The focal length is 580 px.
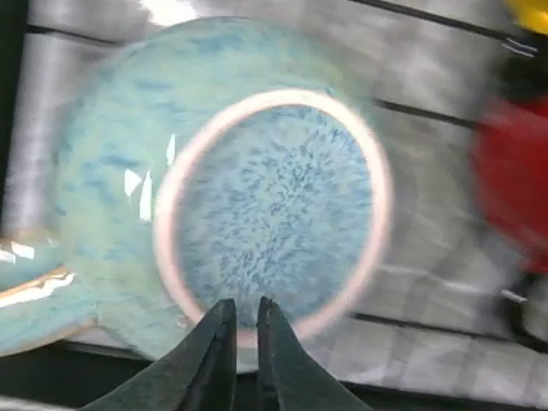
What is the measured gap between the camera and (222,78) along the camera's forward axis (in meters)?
0.151

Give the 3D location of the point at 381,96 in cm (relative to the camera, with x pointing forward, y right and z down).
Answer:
(25.6, 4.7, -4.7)

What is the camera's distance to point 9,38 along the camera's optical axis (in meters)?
0.195

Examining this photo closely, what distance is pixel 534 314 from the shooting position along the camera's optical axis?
245 mm

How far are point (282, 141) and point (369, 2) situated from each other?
0.123m

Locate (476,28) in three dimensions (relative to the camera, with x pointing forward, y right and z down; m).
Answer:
(0.250, 0.086, -0.075)

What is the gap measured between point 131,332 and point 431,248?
0.164 m

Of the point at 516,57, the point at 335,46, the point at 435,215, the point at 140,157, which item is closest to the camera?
the point at 140,157

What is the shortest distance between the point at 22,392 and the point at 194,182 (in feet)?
0.345

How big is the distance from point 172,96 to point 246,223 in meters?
0.038

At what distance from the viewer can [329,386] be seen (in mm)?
88

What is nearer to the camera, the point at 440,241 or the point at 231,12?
the point at 231,12

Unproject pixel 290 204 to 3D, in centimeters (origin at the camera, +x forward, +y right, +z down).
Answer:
(15.6, 0.4, 0.0)

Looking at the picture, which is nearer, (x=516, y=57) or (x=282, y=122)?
(x=282, y=122)

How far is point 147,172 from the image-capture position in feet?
0.480

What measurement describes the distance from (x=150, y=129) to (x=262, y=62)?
0.113 ft

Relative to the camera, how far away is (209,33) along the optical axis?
162 mm

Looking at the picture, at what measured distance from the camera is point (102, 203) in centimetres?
14.9

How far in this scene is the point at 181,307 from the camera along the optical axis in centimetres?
14.7

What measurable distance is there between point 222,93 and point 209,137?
0.013m

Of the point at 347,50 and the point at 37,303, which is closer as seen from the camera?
the point at 37,303

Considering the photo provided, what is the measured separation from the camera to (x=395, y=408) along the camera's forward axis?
0.274 meters

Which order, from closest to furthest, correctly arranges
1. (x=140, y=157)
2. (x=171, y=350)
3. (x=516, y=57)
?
(x=171, y=350) < (x=140, y=157) < (x=516, y=57)
